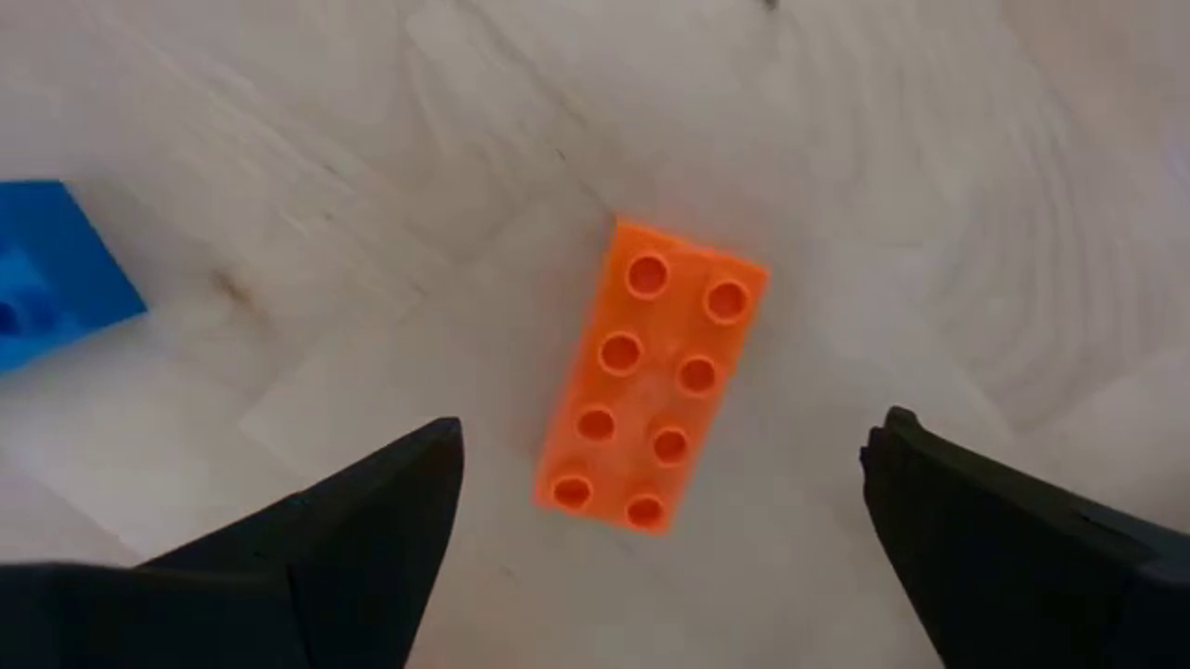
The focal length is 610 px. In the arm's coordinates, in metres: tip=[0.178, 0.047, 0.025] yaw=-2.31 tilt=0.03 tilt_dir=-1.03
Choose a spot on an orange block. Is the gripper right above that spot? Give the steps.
Orange block: at (649, 402)
Going straight down, the gripper lands at: (652, 415)
Gap right in the picture ≈ -0.001 m
Gap up in the picture ≈ 0.002 m
Picture right, in the arm's axes = (cos(yaw), sin(yaw)) = (cos(-2.31), sin(-2.31)) = (-0.674, -0.739)
Picture up, in the arm's axes = (-sin(yaw), cos(yaw)) = (0.739, -0.674)
Move = gap right * picture right + gap up * picture up = -0.001 * (-0.674, -0.739) + 0.002 * (0.739, -0.674) = (0.002, -0.001) m
New position = tip + move = (0.178, 0.047) + (0.002, -0.001) = (0.180, 0.046) m
Length of the move = sqrt(0.002^2 + (-0.001)^2) = 0.002 m
Lined up (within 0.02 m)? 0.002 < 0.02, so yes
